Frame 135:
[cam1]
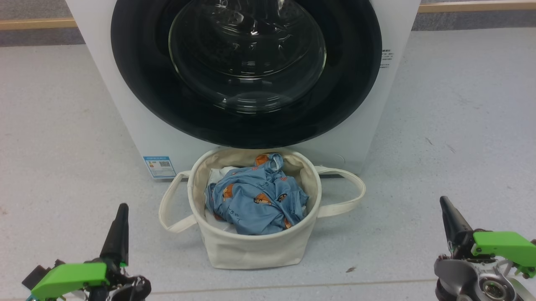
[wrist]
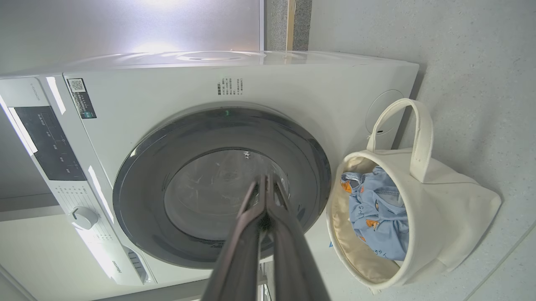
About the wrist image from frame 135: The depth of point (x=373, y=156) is 0.366 m.
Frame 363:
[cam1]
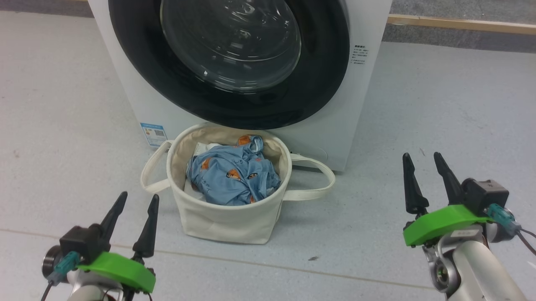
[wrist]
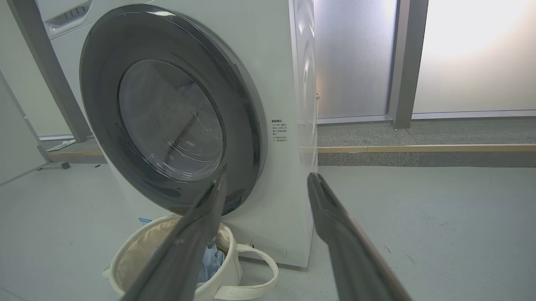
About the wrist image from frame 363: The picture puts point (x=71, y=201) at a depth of 1.072 m.
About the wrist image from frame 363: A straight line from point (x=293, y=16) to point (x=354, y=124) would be 0.952 m long.
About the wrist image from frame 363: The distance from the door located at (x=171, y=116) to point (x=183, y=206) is 0.224 m.
